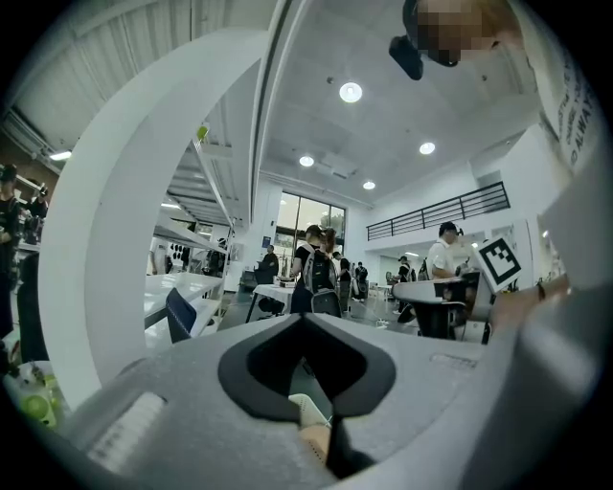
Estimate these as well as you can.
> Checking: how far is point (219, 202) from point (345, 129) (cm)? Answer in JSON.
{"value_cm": 509.4}
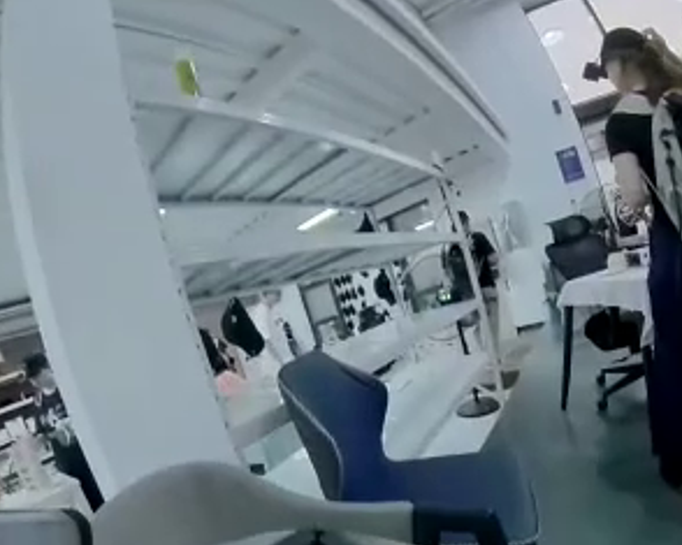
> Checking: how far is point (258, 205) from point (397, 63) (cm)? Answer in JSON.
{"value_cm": 143.3}
